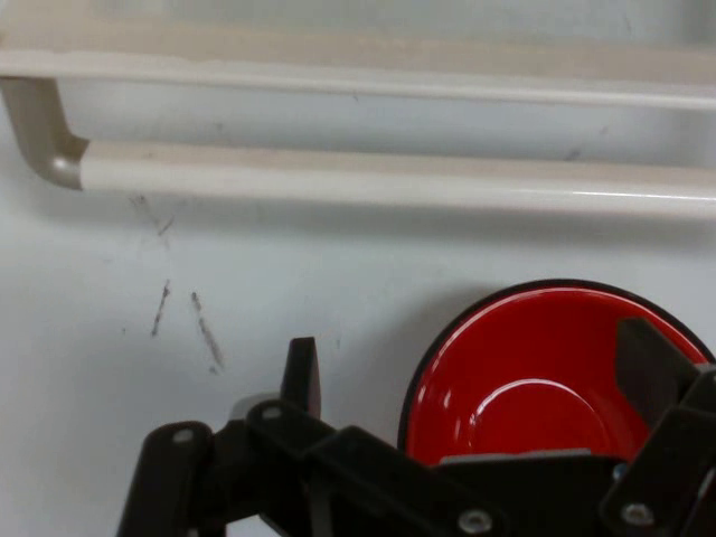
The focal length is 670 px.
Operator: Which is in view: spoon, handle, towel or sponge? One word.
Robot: Handle
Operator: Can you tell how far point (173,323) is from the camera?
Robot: Estimated at 33.5 cm.
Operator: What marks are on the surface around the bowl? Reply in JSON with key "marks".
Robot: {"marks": "dark scuffs"}
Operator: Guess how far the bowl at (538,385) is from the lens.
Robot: Roughly 32.4 cm.
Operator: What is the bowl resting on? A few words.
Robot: On a white surface
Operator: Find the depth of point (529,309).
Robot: Approximately 29.5 cm.
